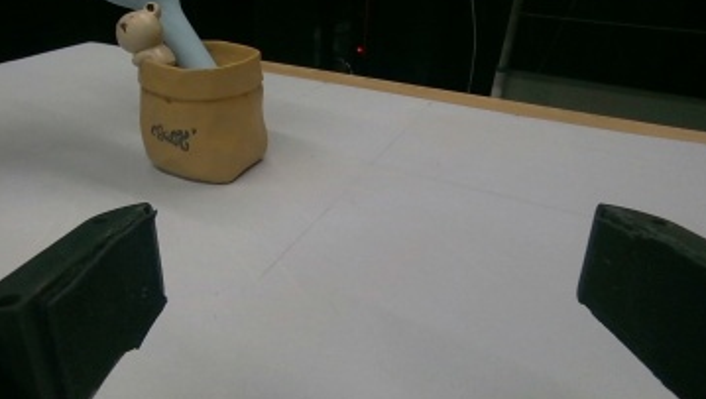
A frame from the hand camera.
which is nearer, the cup at pixel [203, 113] or the point at [463, 130]
A) the cup at pixel [203, 113] B) the point at [463, 130]

A)

which is nearer, the point at [451, 280] or the point at [181, 333]
A) the point at [451, 280] B) the point at [181, 333]

B)

which is nearer, the point at [606, 344] or the point at [303, 164]
A) the point at [303, 164] B) the point at [606, 344]

B)

which is nearer, the point at [18, 181] or the point at [469, 309]
A) the point at [18, 181] B) the point at [469, 309]

B)

distance the point at [469, 309] and the cup at pixel [203, 113]
A) 0.072 metres B) 0.184 metres C) 0.115 metres D) 0.046 metres

B)

